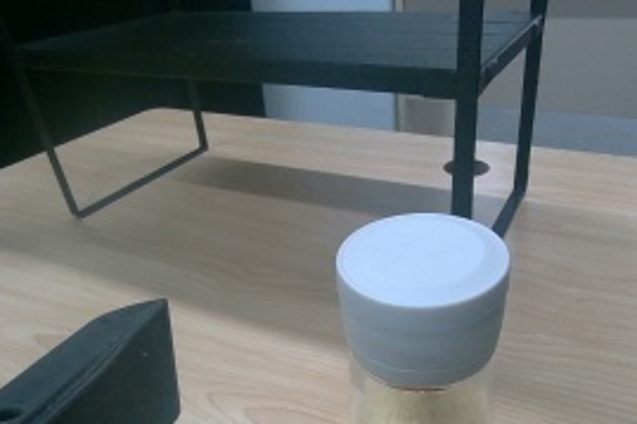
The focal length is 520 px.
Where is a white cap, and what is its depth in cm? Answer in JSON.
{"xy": [420, 261], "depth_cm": 23.2}
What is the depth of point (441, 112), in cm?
225.6
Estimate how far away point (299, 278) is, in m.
0.506
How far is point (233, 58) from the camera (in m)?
0.421
